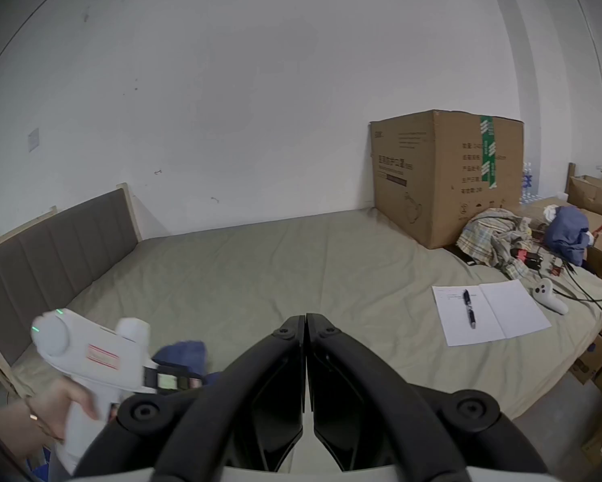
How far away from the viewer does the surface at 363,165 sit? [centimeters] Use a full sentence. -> The surface at 363,165 lies at roughly 120.7 centimeters from the camera.
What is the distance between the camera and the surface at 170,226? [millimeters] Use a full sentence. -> Seen from the camera, the surface at 170,226 lies at a depth of 1283 millimeters.
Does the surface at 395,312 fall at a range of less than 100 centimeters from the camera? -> Yes.
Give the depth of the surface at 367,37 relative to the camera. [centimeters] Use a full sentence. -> Seen from the camera, the surface at 367,37 lies at a depth of 89.0 centimeters.
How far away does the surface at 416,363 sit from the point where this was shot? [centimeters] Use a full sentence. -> In camera coordinates, the surface at 416,363 has a depth of 37.1 centimeters.
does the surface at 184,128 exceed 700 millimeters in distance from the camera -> Yes.
